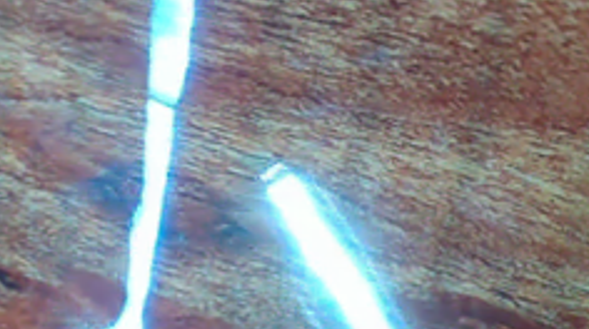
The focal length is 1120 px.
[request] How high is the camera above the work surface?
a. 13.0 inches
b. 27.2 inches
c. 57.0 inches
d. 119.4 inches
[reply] a
